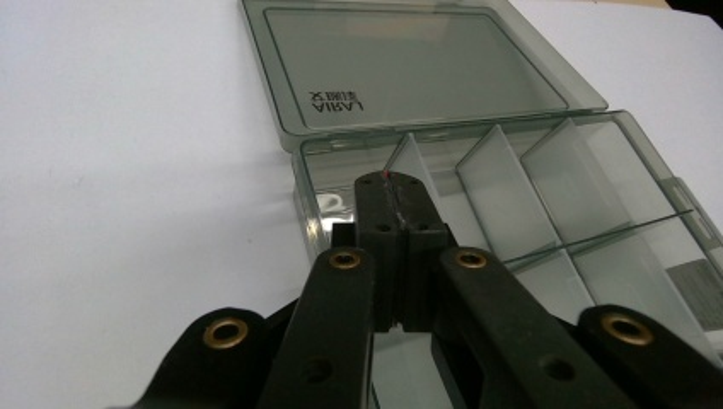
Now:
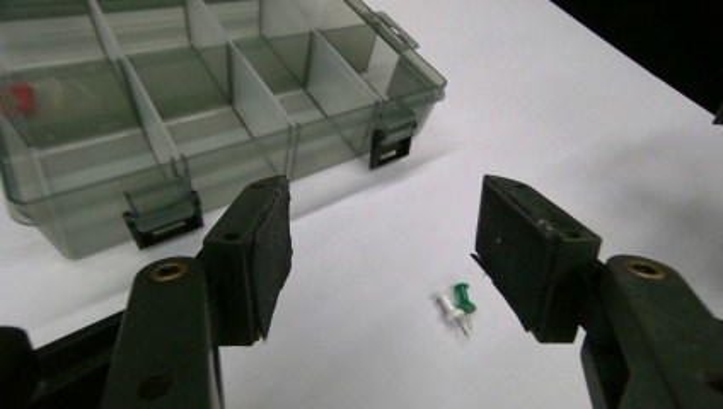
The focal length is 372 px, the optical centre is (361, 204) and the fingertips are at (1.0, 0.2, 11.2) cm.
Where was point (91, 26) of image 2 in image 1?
[390, 155]
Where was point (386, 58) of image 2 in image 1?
[679, 247]
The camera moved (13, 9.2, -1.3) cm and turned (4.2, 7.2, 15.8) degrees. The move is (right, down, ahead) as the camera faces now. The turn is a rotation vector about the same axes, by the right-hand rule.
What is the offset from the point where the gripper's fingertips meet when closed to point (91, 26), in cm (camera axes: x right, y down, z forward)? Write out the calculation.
In image 1: (390, 155)
Lens distortion: small
Without the rotation = (390, 155) rotated by (-4.2, -7.2, -15.8) degrees = (333, 183)
Shift in x = 333 − 91 = 242 px
Pixels from centre = 333 − 361 = -28 px
Depth = (focal length × move right − pixels from centre × move ahead) ÷ shift = (372 × 13 − (-28) × (-1.3)) ÷ 242 = (4836 − 36.4) ÷ 242 = 4799.6 ÷ 242 = 19.8 cm
Right of the camera ≈ -14.6 cm
Down from the camera ≈ -9.6 cm
Offset = (right, down, depth) − fingertips = (-14.6, -9.6, 19.8) − (1.0, 0.2, 11.2) = (-15.6, -9.8, 8.6) cm
Between the fingers? no
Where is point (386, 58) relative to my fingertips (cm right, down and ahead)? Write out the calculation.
In image 1: (679, 247)
Lens distortion: small
Without the rotation = (679, 247) rotated by (-4.2, -7.2, -15.8) degrees = (610, 195)
Shift in x = 610 − 386 = 224 px
Pixels from centre = 610 − 361 = 249 px
Depth = (focal length × move right − pixels from centre × move ahead) ÷ shift = (372 × 13 − 249 × (-1.3)) ÷ 224 = (4836 − (-323.7)) ÷ 224 = 5159.7 ÷ 224 = 23.0 cm
Right of the camera = (x − centre x) × depth ÷ focal length = (386 − 361) × 23.0 ÷ 372 = 1.5 cm
Down from the camera = (y − centre y) × depth ÷ focal length = (58 − 204) × 23.0 ÷ 372 = -9.0 cm
Offset = (right, down, depth) − fingertips = (1.5, -9.0, 23.0) − (1.0, 0.2, 11.2) = (0.5, -9.2, 11.8) cm
Between the fingers? no
